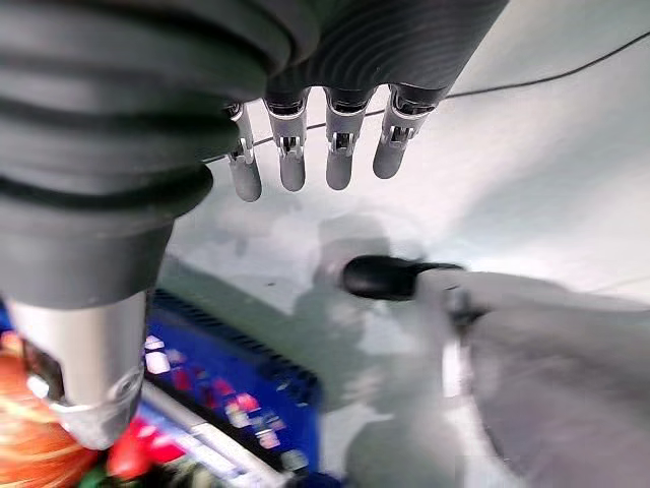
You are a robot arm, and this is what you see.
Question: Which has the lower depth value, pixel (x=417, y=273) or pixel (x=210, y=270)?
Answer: Pixel (x=417, y=273), by the look of it.

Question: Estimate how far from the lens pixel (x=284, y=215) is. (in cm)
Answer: Pixel (x=284, y=215) sits about 57.1 cm away.

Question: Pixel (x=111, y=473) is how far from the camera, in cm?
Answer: Pixel (x=111, y=473) sits about 33.4 cm away.

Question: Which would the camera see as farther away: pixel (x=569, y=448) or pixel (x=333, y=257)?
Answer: Pixel (x=333, y=257) is deeper.

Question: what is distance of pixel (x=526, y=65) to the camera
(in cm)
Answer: About 49.6 cm.

